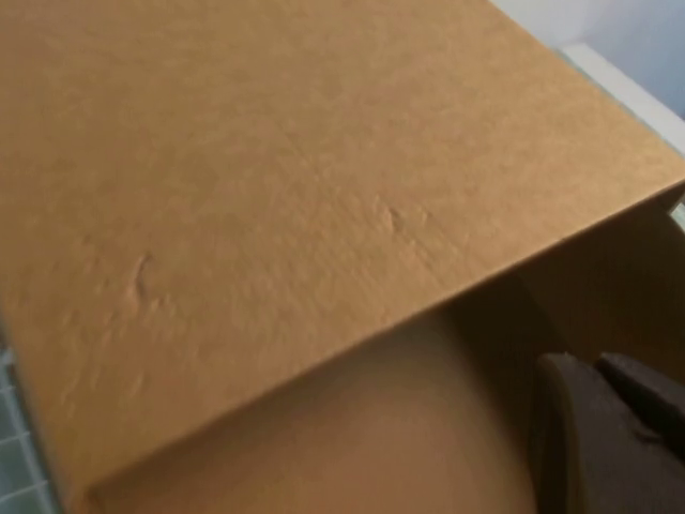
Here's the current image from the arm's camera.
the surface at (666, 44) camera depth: 94.4 centimeters
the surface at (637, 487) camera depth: 7.5 centimeters
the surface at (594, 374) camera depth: 10.6 centimeters
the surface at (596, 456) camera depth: 8.2 centimeters
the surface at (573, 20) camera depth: 83.8 centimeters
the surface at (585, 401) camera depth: 9.6 centimeters
